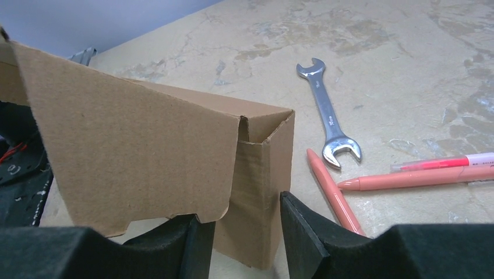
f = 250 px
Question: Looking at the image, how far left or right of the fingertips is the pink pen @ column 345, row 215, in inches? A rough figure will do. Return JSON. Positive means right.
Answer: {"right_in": 3}

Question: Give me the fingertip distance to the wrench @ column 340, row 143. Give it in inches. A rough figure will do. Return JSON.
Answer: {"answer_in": 5}

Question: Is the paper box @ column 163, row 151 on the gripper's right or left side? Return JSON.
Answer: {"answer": "left"}

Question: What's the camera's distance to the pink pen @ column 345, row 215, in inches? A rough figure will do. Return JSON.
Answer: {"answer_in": 7}

